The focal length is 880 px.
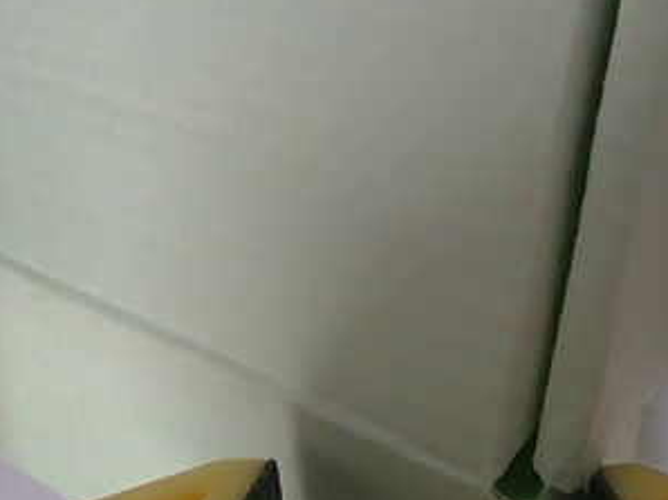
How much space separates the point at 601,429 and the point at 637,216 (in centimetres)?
2.5

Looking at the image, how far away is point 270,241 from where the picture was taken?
0.332 ft

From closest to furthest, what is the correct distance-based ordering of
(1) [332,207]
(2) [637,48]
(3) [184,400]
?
(2) [637,48] → (1) [332,207] → (3) [184,400]

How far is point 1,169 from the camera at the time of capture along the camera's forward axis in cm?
13.0

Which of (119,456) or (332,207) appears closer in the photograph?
(332,207)

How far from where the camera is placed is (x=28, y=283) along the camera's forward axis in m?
0.131

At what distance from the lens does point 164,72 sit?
0.346ft

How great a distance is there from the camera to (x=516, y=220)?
0.082m

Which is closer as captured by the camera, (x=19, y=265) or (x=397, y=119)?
(x=397, y=119)

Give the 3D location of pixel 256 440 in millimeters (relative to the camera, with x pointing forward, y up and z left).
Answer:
(111, -23, 9)

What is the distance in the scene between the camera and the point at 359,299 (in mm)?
95

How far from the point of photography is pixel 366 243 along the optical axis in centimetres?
9.3

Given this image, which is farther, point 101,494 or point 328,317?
point 101,494

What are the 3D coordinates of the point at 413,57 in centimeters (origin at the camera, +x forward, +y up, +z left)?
(8.4, 1.9, -0.8)

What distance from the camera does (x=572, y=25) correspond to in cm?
7.4

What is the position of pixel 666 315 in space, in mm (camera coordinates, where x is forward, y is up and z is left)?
(102, -8, -40)

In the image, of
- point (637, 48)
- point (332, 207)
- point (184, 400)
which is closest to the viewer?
point (637, 48)

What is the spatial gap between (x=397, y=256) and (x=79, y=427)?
0.215 feet

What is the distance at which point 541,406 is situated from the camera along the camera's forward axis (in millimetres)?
89

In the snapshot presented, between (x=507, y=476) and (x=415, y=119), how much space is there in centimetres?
3.8

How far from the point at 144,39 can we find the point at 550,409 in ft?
0.207
